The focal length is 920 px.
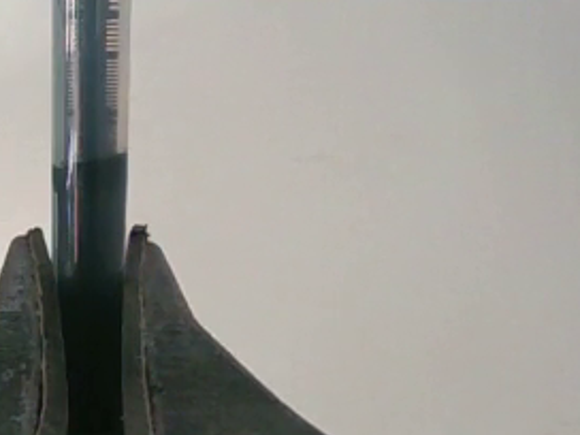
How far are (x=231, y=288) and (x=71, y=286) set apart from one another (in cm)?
26.4

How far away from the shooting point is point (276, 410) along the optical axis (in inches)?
3.37

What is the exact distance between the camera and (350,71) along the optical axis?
40.0cm

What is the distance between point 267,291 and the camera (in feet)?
1.23

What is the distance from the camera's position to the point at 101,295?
11.4 centimetres

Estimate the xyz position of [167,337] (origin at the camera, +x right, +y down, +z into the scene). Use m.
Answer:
(-0.014, 0.013, 0.101)

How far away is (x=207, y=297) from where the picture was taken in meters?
0.38

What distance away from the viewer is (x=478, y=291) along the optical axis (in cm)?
36.5

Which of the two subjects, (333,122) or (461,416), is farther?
(333,122)

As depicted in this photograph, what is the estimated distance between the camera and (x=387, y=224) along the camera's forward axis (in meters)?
0.38

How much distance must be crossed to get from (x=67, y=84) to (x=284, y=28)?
1.016 ft

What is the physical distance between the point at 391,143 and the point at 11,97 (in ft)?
0.58

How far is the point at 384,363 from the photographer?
361mm

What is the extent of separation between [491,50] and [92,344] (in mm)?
323

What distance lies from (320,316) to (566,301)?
8.8 cm

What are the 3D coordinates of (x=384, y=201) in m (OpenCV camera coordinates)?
(0.036, -0.007, 0.381)

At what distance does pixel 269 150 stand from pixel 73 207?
0.930ft

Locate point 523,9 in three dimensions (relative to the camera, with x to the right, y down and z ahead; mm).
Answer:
(93, -86, 397)

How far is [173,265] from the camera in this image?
38.5 cm
